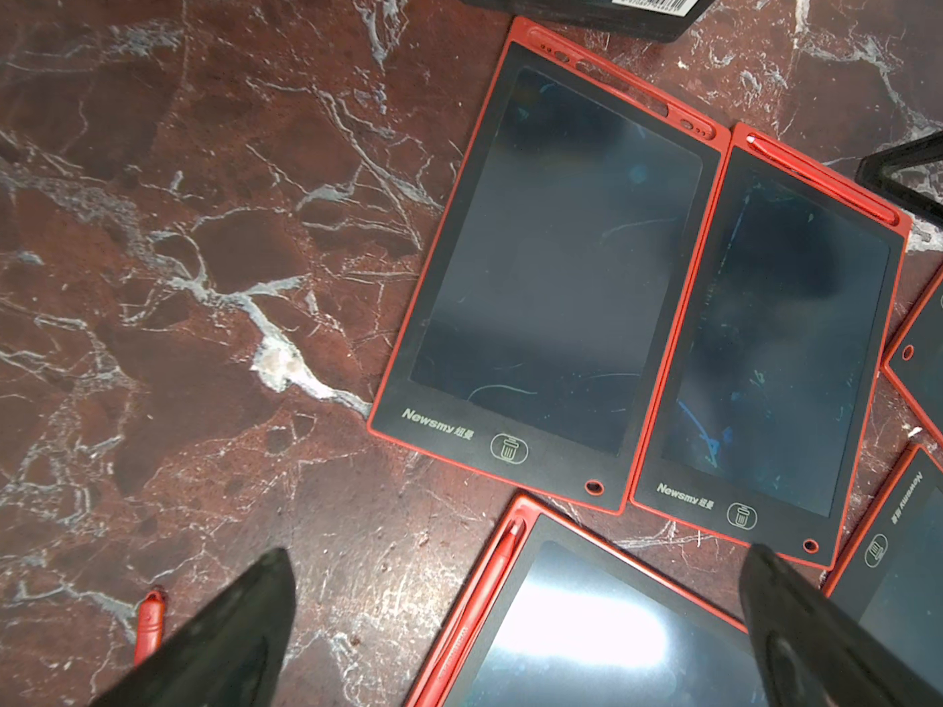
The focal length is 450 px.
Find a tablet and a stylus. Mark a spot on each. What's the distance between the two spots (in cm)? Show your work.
Tablet: at (769, 380), depth ≈ 27.3 cm
Stylus: at (457, 639), depth ≈ 22.4 cm
Gap across the image ≈ 21.5 cm
Depth gap = 27.3 - 22.4 = 4.9 cm
Distance = sqrt(gap across the image^2 + depth gap^2) = sqrt(21.5^2 + 4.9^2) = 22.1 cm
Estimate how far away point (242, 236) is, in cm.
21.4
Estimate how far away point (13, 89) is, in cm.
19.7
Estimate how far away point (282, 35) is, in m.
0.223
